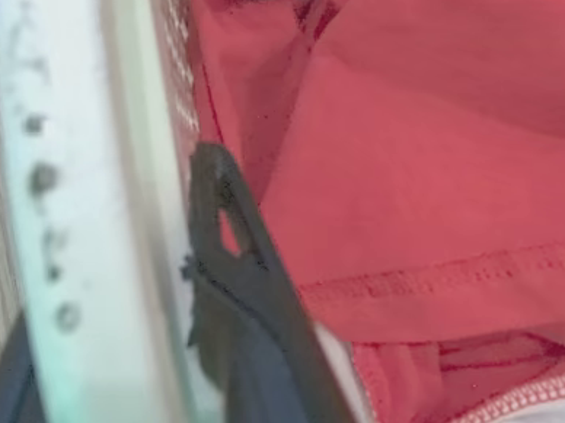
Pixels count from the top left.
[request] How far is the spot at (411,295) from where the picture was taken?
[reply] Around 16.0cm.
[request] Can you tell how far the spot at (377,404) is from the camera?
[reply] Approximately 17.1cm.
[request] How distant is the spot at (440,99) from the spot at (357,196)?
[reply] I get 2.6cm.
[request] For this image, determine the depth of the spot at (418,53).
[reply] Around 14.2cm.
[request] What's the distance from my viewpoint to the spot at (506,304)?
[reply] I'd say 16.2cm.
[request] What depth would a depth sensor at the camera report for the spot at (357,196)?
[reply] Its depth is about 15.4cm.
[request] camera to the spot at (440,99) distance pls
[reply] That's 14.9cm.
